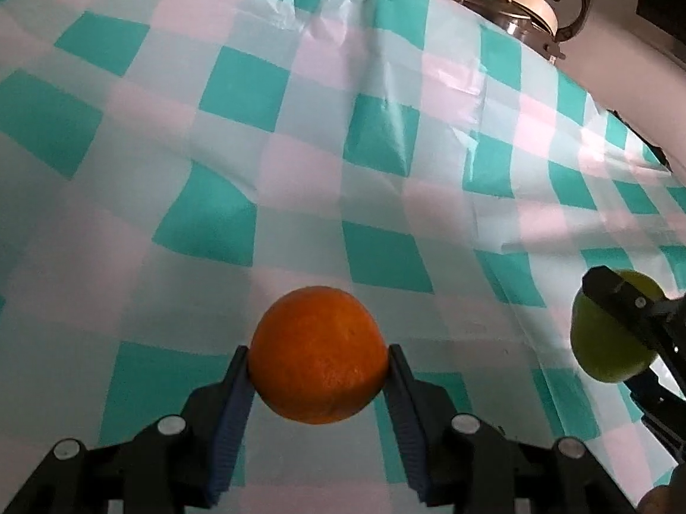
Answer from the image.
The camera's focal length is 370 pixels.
Which one's further back, the green round fruit or the orange?
Options: the green round fruit | the orange
the green round fruit
Does the orange measure less than 0.6 inches from side to side?
Options: No | Yes
No
